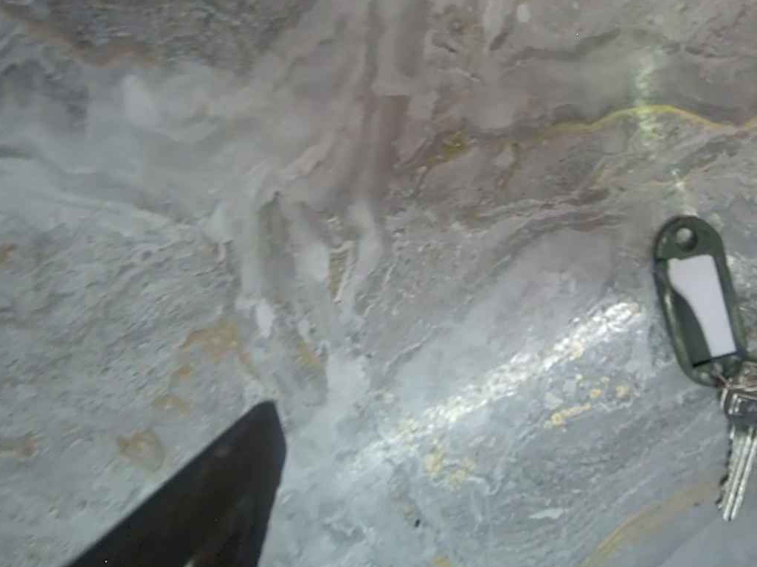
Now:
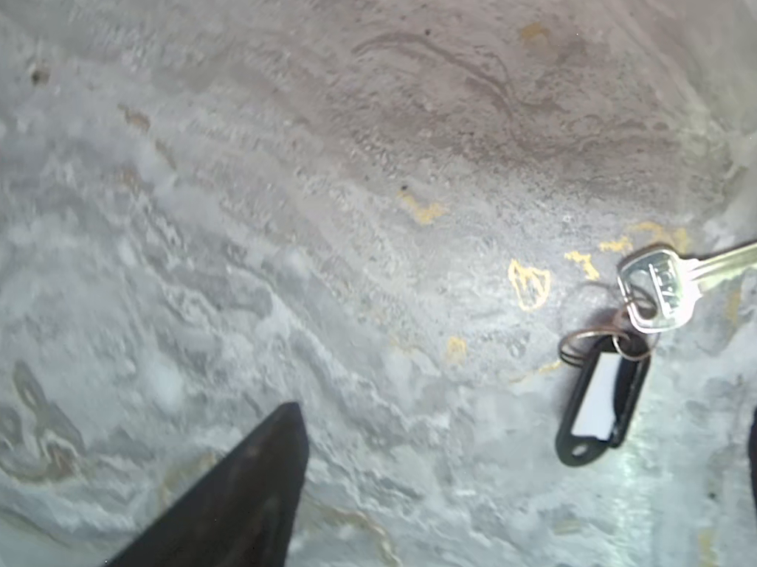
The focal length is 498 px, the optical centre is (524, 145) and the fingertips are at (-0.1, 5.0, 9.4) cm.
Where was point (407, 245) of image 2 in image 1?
[30, 485]
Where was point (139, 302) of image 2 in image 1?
out of view
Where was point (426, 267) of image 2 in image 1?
[57, 493]
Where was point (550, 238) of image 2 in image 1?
[132, 400]
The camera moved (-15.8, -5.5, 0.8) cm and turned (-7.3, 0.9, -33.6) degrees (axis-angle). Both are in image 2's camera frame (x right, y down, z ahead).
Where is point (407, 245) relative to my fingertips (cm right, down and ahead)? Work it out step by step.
In image 1: (30, 485)
Lens distortion: small
Corrected for the turn = (30, 485) rotated by (7.3, -0.9, 33.6) degrees = (-53, 93)
Parallax in x = -53 - 407 = -460 px
Pixels from centre = -53 - 524 = -577 px
Depth = (focal length * move right - pixels from centre * move ahead) / parallax = (498 * (-15.8) - (-577) * 0.8) / (-460) = (-7868.4 - (-461.6)) / (-460) = -7406.8 / (-460) = 16.1 cm
Right of the camera: about -3.8 cm
Down from the camera: about 3.0 cm
From the fingertips = (right, down, depth) - fingertips = (-3.8, 3.0, 16.1) - (-0.1, 5.0, 9.4) = (-3.7, -2.0, 6.7) cm
Would the fingertips close on that exact spot? no
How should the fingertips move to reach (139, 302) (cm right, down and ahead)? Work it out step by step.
In image 1: out of view, so can't triangulate
Depth: about 17.6 cm
Right of the camera: about -13.7 cm
Down from the camera: about 5.2 cm
From the fingertips = (right, down, depth) - fingertips = (-13.7, 5.2, 17.6) - (-0.1, 5.0, 9.4) = (-13.6, 0.2, 8.2) cm
Would the fingertips close on that exact spot? no
